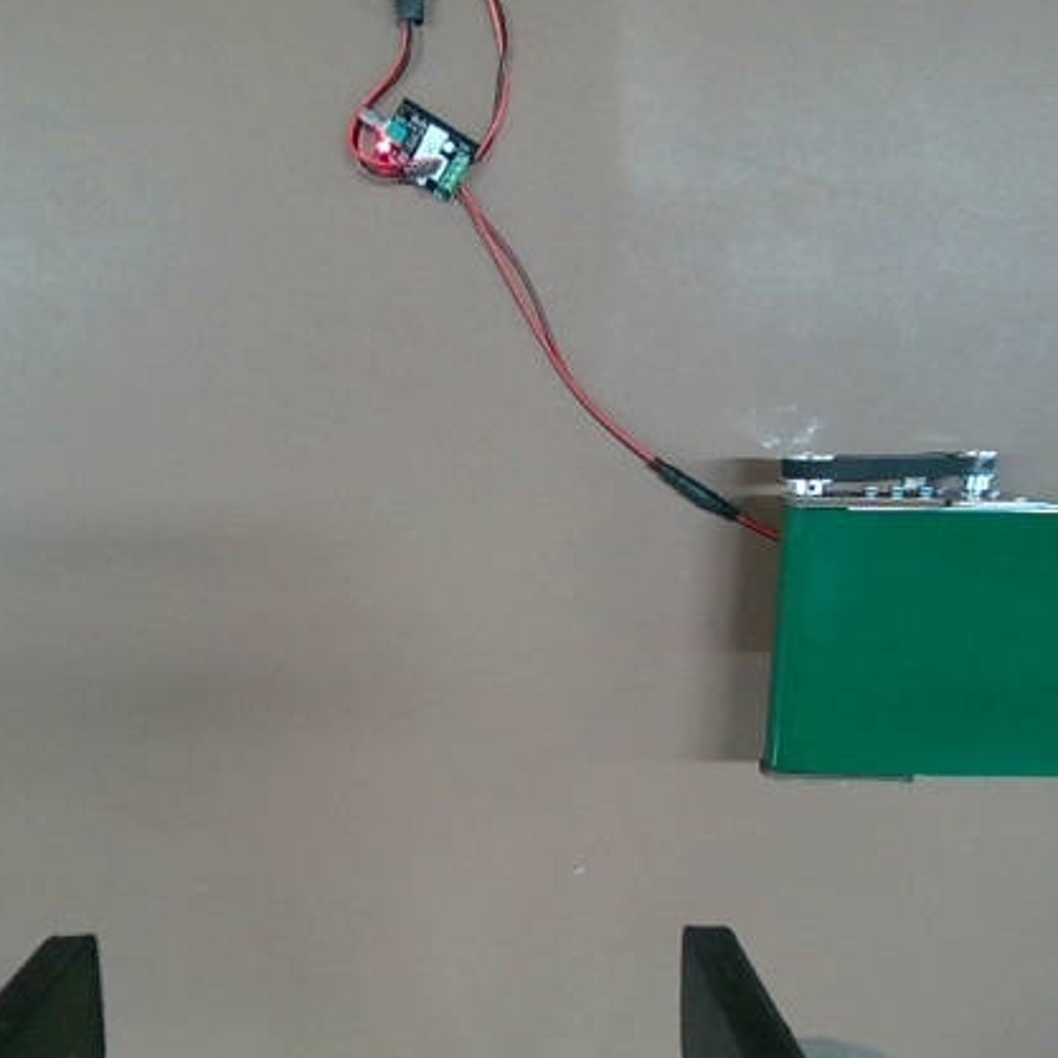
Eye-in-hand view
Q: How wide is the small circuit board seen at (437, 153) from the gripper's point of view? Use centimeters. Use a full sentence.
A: The width across the small circuit board seen at (437, 153) works out to 3.3 centimeters.
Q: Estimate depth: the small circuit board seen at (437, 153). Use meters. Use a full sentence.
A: The distance from the camera to the small circuit board seen at (437, 153) is 0.533 meters.
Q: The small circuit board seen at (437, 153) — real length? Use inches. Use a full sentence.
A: The longest visible dimension of the small circuit board seen at (437, 153) is 1.9 inches.
